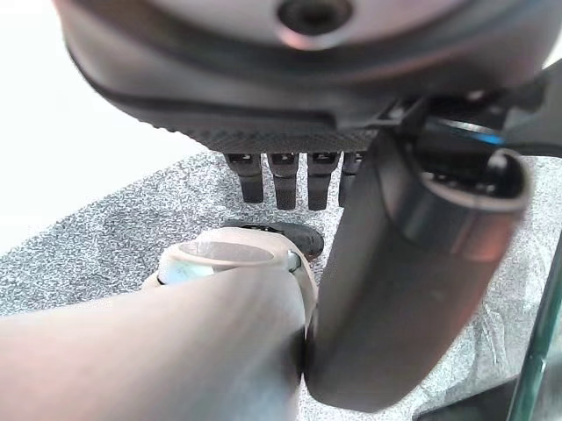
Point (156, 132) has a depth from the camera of 0.446 m.
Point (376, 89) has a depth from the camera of 0.051 m.
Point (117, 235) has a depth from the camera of 0.440 m.
